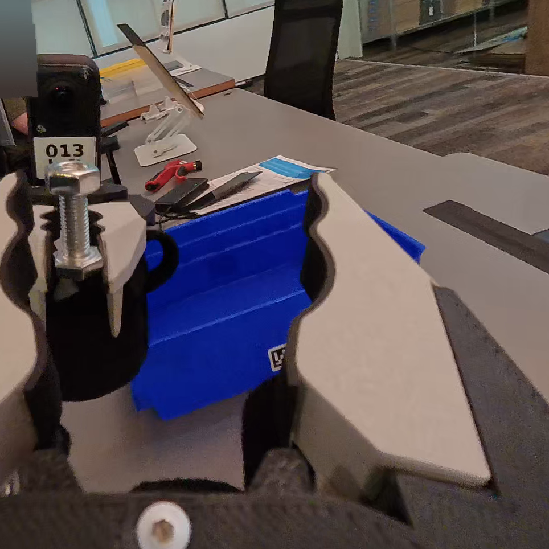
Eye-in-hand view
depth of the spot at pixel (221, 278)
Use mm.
623 millimeters
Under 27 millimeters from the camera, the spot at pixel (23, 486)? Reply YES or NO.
NO
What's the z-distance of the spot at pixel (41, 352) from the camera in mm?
70 millimeters
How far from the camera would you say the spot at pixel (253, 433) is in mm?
435 millimeters
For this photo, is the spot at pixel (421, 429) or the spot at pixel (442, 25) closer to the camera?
the spot at pixel (421, 429)
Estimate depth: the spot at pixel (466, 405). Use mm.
78 millimeters
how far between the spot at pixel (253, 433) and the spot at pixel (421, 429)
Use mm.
382 millimeters
